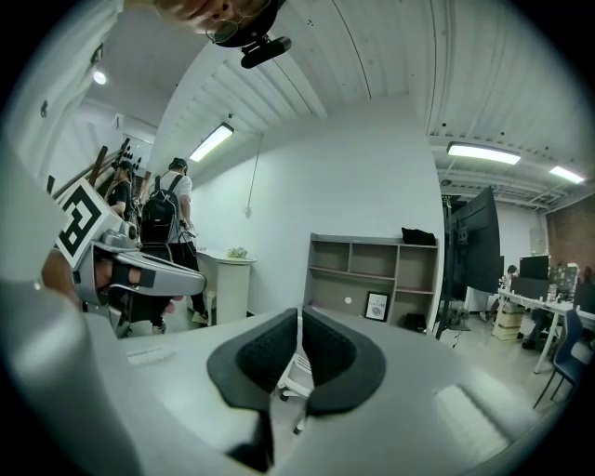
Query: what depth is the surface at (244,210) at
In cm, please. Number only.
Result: 175.4
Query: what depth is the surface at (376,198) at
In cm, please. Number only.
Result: 95.9
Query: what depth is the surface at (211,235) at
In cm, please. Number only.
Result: 216.8
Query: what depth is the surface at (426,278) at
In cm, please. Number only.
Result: 72.4
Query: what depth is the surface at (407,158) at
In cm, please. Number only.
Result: 84.5
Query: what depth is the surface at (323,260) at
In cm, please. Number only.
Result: 111.0
